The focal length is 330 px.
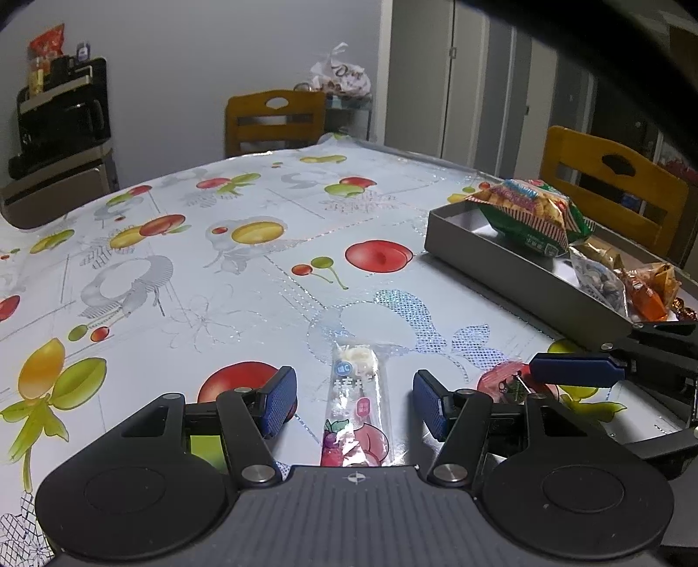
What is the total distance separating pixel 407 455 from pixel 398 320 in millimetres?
99

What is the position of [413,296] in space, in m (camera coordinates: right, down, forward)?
(0.042, -0.001, 0.242)

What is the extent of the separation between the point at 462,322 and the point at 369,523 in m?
0.190

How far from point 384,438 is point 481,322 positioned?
0.117m

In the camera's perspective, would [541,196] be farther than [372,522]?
Yes

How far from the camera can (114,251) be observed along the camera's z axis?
0.288m

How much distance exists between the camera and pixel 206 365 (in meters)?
0.178

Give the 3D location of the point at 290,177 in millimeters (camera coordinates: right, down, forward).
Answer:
(-105, -191, 485)

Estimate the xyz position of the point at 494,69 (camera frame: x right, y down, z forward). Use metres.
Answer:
(1.055, -1.752, 1.874)

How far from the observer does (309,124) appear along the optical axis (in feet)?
3.914

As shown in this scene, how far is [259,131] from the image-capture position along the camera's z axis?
122.8cm

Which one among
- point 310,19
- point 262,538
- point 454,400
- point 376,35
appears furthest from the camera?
point 376,35

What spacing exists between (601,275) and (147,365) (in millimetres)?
343

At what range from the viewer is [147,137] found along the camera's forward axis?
1.018m

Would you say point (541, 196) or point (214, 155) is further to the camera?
point (214, 155)

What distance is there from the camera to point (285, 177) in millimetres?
483

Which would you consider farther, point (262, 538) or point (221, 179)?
point (221, 179)

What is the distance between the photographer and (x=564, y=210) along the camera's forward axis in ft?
0.839

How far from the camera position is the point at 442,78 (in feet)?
6.746

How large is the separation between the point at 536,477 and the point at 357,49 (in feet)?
5.961

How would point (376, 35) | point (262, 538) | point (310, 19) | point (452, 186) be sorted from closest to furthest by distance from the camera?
point (262, 538)
point (452, 186)
point (310, 19)
point (376, 35)

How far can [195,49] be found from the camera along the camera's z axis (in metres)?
0.916

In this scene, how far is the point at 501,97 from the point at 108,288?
281.1cm
